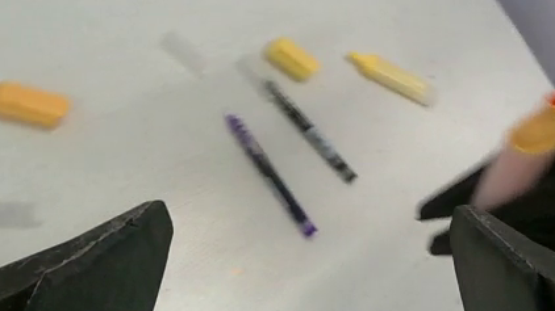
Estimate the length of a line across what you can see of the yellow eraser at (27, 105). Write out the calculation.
Physical size ≈ 2.3 cm
Edge pixels: (24, 121), (32, 87)
Size in pixels = √((32 - 24)² + (121 - 87)²) = 35 px
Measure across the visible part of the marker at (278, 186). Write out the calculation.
Physical size ≈ 11.8 cm
Edge pixels: (227, 114), (312, 234)
Size in pixels = √((312 - 227)² + (234 - 114)²) = 147 px
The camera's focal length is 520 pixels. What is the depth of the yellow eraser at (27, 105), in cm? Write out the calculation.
Distance from the camera = focal length × physical size / size in pixels = 520 × 2.3 / 35 = 34.2 cm
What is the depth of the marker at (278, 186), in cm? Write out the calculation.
Distance from the camera = focal length × physical size / size in pixels = 520 × 11.8 / 147 = 41.7 cm
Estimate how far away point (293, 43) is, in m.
0.457
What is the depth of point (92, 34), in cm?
38.6
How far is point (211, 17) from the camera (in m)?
0.444
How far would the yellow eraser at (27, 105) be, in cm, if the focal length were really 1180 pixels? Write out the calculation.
Distance from the camera = focal length × physical size / size in pixels = 1180 × 2.3 / 35 = 77.5 cm
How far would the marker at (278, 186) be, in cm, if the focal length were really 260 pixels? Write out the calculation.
Distance from the camera = focal length × physical size / size in pixels = 260 × 11.8 / 147 = 20.9 cm
